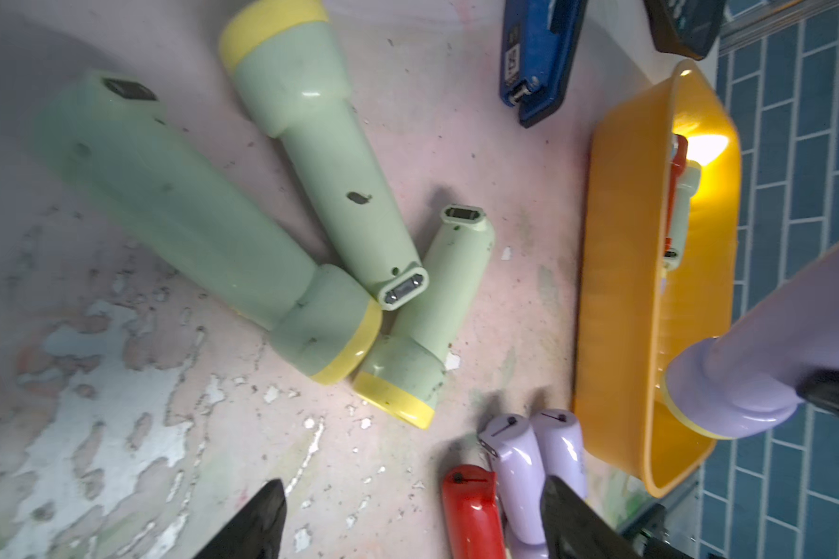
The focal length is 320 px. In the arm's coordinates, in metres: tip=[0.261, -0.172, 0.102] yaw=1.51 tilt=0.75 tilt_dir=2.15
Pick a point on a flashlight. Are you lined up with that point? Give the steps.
Flashlight: at (104, 139)
Spot straight below the gripper: (310, 398)
Offset right in the picture ≈ -0.071 m
Offset up in the picture ≈ 0.095 m
Picture right, in the arm's axes = (cos(yaw), sin(yaw)) = (cos(1.51), sin(1.51)) = (0.061, 0.998)
Picture up, in the arm's axes = (-sin(yaw), cos(yaw)) = (-0.998, 0.061)
Move = offset right × picture right + offset up × picture up = -0.071 × (0.061, 0.998) + 0.095 × (-0.998, 0.061) = (-0.099, -0.065) m
Goal = tip + move = (0.261, -0.172) + (-0.099, -0.065) = (0.162, -0.237) m
Distance to move = √((-0.099)² + (-0.065)²) = 0.118 m
Lined up (within 0.02 m)? 0.118 ≥ 0.02, so no
